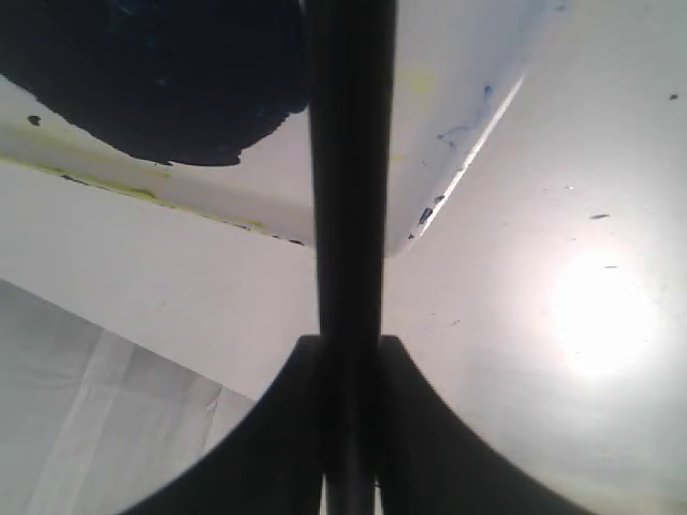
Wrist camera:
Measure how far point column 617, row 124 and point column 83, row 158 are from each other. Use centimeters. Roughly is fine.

22

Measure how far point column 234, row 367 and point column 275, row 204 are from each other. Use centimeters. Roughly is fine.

45

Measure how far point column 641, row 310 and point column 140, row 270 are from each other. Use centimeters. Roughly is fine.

33

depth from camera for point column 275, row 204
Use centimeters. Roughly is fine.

24

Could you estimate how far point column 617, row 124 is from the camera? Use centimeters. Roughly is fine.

16

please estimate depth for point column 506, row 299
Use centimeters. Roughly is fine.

28

